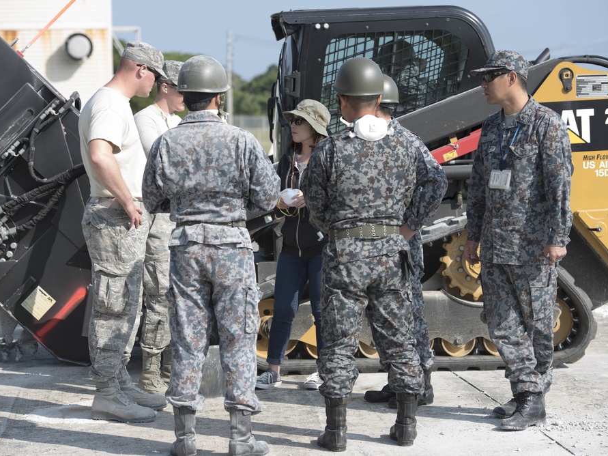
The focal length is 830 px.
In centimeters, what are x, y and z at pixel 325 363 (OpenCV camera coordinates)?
(10, 64, 396)

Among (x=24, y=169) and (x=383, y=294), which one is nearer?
(x=383, y=294)

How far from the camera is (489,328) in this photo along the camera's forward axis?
4.51m

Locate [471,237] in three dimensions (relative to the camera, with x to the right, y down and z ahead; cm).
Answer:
(94, 5, 465)

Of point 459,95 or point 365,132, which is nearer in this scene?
point 365,132

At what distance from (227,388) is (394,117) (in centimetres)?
238

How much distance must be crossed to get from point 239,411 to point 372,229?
3.43ft

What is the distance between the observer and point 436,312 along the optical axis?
568 centimetres

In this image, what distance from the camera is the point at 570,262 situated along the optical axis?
5.84 m

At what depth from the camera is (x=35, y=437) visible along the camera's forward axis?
428cm

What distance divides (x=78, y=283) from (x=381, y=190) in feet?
8.45

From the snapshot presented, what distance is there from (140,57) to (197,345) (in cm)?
172

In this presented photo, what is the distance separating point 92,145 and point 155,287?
1.11 meters

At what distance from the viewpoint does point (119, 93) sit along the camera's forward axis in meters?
4.57

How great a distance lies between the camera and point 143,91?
4.62 metres

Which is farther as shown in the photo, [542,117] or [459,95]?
[459,95]

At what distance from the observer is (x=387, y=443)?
4.11m

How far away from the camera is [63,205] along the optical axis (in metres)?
5.54

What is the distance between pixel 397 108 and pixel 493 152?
1408 mm

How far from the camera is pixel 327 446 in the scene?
402 cm

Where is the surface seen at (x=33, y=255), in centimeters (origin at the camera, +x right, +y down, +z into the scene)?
(-181, 19, 557)
